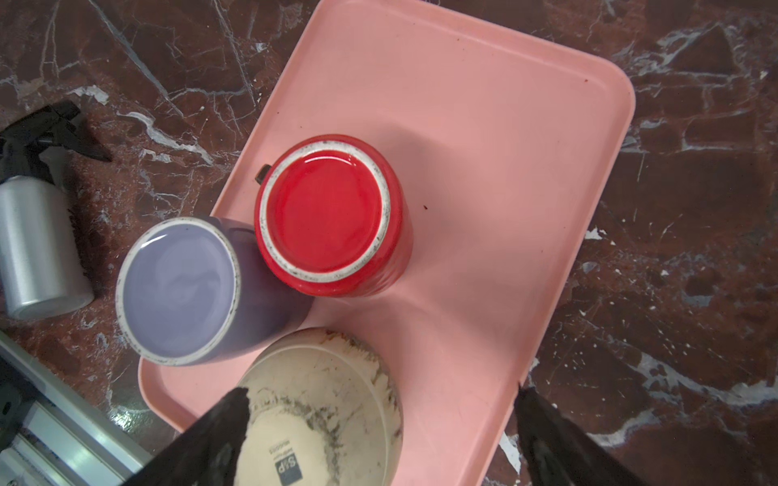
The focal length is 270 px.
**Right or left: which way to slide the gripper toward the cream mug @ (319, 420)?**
left

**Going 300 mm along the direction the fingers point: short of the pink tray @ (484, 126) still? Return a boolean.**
false

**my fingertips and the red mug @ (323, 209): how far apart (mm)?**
89 mm

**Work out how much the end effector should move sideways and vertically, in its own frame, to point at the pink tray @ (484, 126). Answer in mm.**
right 89 mm, up 68 mm

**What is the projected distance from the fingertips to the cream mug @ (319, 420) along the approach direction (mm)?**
16 mm

